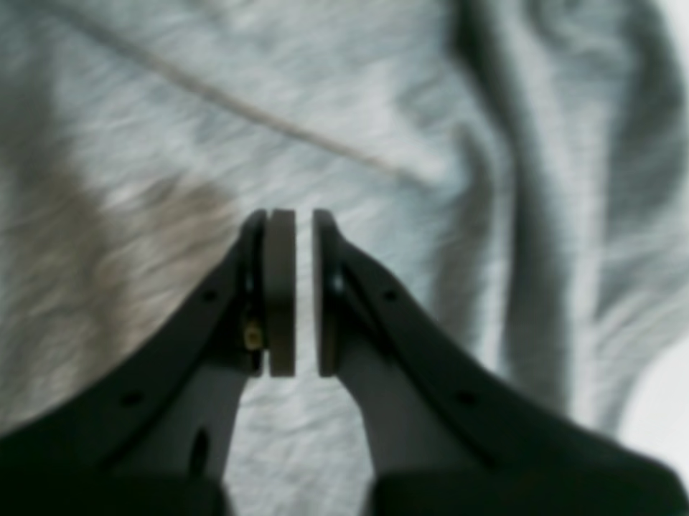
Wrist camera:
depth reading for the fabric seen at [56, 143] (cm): 15
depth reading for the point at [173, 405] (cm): 6
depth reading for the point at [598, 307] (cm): 19
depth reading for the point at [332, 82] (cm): 17
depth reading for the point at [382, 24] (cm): 17
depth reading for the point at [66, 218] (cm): 15
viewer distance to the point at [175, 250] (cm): 16
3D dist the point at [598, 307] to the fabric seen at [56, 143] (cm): 24
